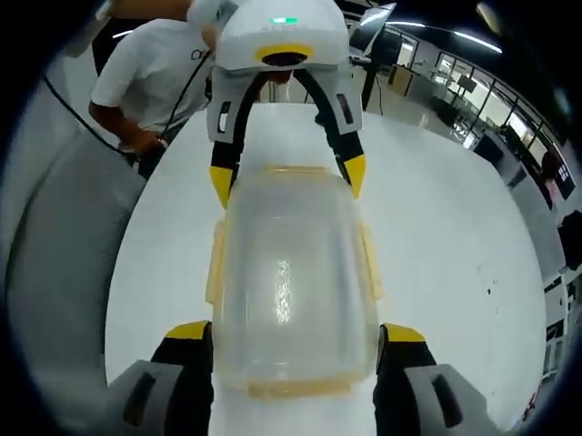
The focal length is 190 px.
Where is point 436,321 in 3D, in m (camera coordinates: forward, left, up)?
(0.170, -0.182, -0.113)

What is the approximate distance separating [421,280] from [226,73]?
0.295 metres

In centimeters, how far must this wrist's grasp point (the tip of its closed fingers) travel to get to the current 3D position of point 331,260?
4.0

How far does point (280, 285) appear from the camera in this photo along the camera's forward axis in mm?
130

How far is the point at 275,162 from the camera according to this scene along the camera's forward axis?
285mm

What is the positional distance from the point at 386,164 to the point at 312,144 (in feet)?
0.458

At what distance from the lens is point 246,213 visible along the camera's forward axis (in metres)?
0.151

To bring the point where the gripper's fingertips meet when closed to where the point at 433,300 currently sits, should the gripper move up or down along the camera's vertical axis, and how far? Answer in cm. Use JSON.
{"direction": "down", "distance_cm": 3.2}

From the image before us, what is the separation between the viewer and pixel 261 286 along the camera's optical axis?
128 millimetres

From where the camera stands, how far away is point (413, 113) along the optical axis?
2.466 m

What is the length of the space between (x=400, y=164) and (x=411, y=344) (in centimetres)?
34.2

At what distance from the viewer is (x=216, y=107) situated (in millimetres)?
118

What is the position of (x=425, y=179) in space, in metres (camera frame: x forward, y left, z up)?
(0.301, -0.261, 0.103)

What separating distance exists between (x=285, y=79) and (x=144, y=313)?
284 millimetres

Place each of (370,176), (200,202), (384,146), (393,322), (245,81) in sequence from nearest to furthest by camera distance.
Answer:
(245,81) → (393,322) → (200,202) → (370,176) → (384,146)

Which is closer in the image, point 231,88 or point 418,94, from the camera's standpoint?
point 231,88

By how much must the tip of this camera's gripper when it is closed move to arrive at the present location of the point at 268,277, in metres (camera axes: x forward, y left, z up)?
(0.004, 0.028, 0.023)

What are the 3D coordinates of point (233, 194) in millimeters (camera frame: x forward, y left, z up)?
(159, 51, 32)

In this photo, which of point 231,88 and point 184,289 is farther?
point 184,289

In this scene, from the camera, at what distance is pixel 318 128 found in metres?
0.350

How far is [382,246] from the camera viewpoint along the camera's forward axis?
8.65 inches

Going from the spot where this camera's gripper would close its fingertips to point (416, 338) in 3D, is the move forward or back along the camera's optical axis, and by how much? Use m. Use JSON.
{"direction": "back", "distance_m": 0.055}

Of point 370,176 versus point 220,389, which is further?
point 370,176

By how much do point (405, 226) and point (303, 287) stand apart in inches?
7.56

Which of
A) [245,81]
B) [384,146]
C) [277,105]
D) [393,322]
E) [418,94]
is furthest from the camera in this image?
[418,94]

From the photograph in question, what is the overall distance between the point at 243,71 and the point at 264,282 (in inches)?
6.06

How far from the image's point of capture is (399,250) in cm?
21.9
